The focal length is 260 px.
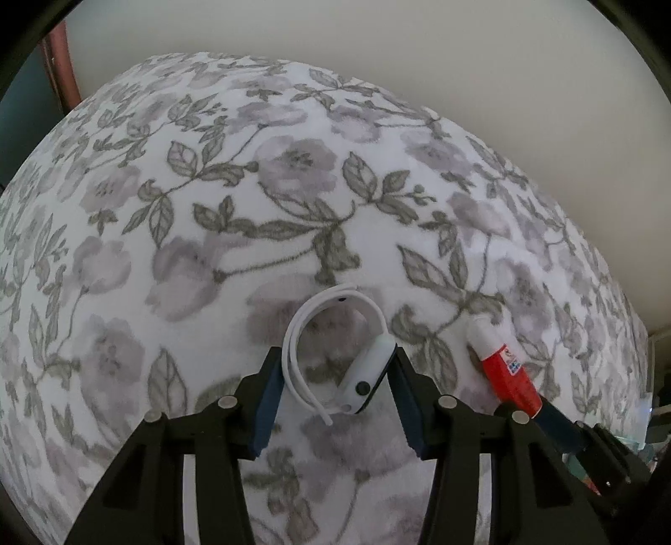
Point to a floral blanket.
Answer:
(209, 209)

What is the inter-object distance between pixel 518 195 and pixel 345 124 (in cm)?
20.0

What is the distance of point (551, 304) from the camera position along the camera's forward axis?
0.17 meters

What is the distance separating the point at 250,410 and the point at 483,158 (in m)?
0.31

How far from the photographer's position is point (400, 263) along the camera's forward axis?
159mm

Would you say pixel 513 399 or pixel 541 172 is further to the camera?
pixel 541 172

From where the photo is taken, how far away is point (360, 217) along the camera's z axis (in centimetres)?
16.7

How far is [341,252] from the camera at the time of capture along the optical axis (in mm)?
155

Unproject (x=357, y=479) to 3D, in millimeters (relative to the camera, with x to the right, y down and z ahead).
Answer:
(12, 104, 111)

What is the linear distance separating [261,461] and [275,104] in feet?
0.95

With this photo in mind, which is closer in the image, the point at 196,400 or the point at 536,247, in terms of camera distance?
the point at 196,400

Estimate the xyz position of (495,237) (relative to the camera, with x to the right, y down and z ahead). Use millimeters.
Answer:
(136, -43, 185)

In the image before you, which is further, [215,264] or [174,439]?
[215,264]

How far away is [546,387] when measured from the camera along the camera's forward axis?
0.479 feet

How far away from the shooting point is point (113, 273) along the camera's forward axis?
0.12 m

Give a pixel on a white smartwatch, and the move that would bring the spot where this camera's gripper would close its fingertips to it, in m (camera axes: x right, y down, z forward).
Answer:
(357, 369), offset (0.010, -0.001, -0.027)

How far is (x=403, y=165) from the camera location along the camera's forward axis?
0.19 m

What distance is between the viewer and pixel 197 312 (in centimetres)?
12.8

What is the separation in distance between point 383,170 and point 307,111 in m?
0.10
